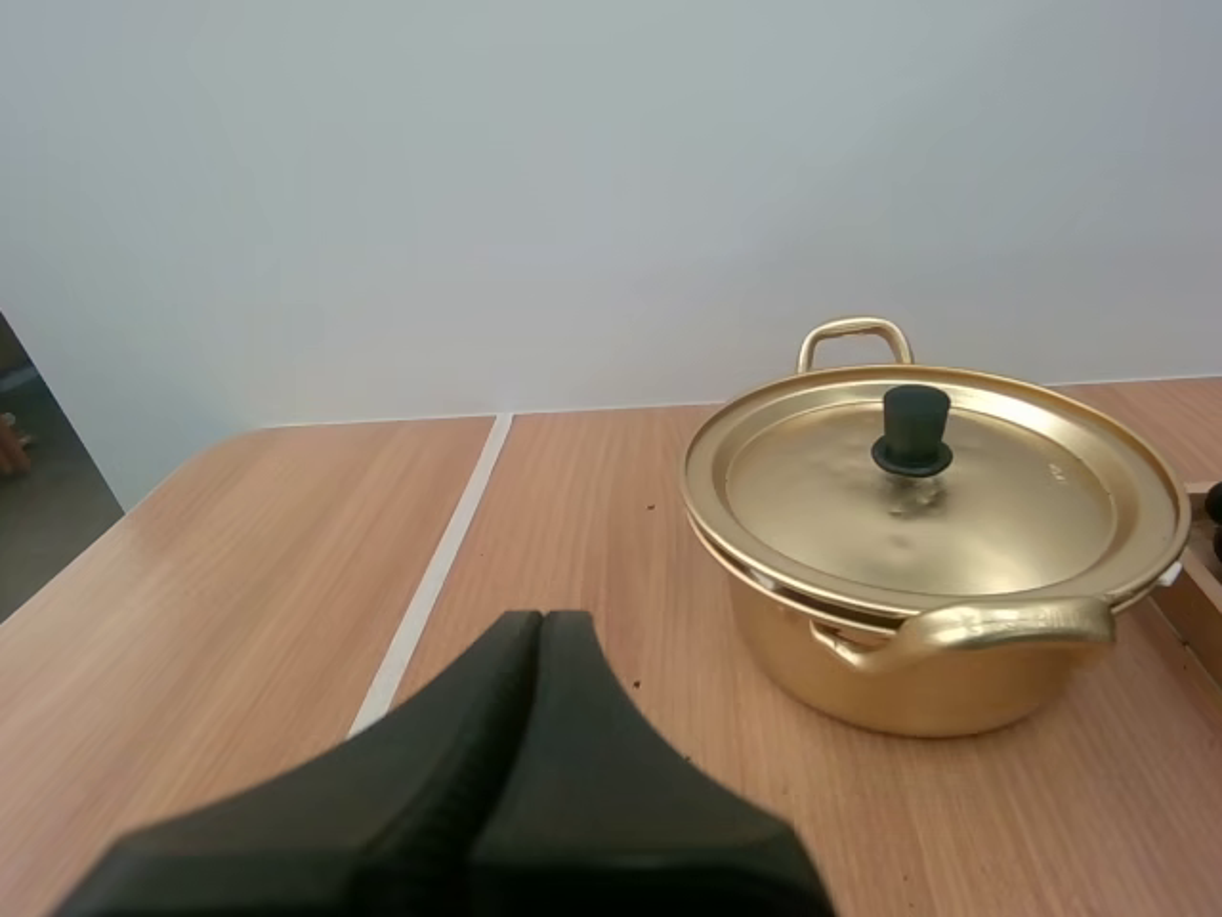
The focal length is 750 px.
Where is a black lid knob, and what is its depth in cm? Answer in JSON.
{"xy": [909, 449], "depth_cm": 26.2}
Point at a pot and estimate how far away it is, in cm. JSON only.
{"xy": [936, 535], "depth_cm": 23.7}
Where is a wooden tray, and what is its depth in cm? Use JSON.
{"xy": [1190, 602], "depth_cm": 27.7}
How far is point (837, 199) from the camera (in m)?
0.420
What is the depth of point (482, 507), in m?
0.414
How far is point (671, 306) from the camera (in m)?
0.462
